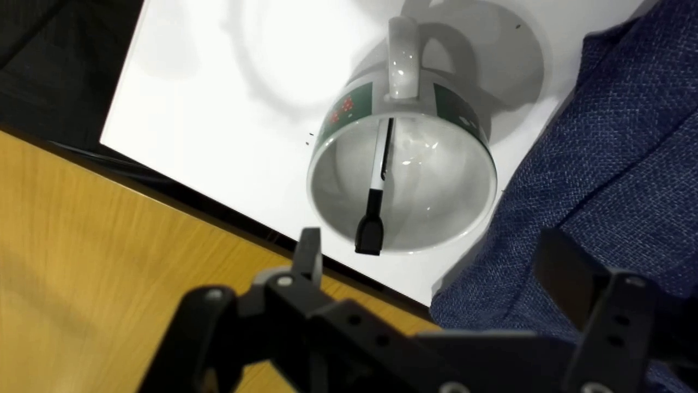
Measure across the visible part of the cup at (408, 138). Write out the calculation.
Actual size ≈ 11.7 cm
Edge pixels: (310, 202), (466, 102)
Apparent size = √((466 - 310)² + (202 - 102)²) = 185 px
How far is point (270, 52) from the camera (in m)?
0.292
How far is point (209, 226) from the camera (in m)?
0.423
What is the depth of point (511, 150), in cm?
33.5
